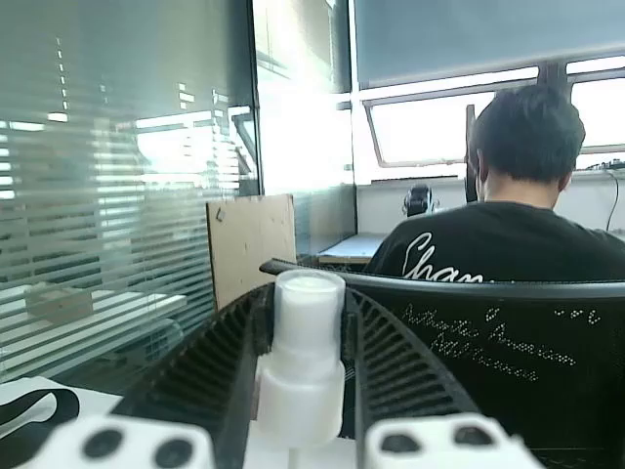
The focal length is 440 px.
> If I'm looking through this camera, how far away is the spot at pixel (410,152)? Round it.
The depth is 2.6 m.
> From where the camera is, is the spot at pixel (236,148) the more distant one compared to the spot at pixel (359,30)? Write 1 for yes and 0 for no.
0
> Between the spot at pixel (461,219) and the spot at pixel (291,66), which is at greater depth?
I'd go with the spot at pixel (291,66).
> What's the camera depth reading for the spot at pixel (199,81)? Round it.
Looks like 1.3 m.
